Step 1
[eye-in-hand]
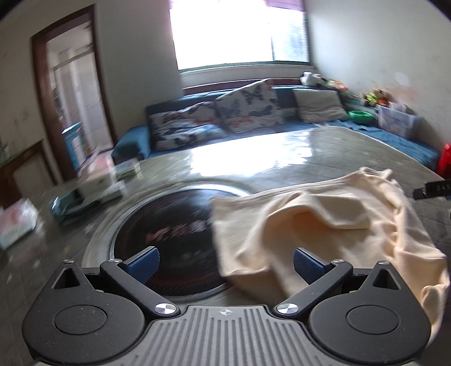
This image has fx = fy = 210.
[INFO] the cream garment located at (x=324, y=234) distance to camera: 22.8 cm.
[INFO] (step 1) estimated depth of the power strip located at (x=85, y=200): 36.9 cm.
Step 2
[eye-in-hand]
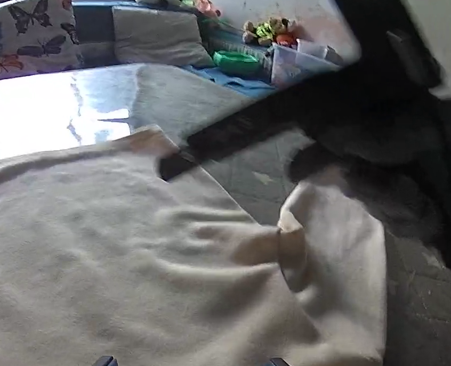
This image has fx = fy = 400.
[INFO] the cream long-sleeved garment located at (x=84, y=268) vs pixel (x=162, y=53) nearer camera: The cream long-sleeved garment located at (x=84, y=268).
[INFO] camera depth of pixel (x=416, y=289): 27.9 cm.
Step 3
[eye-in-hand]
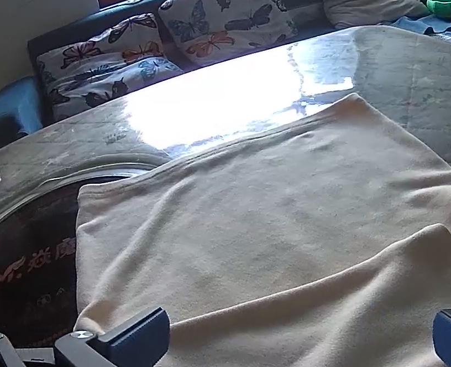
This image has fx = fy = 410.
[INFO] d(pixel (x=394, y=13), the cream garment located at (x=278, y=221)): 214.8 cm.
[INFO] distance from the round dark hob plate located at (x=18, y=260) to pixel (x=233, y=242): 19.9 cm.
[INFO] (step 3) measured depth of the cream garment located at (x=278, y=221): 27.0 cm.
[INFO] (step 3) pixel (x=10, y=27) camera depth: 180.3 cm.
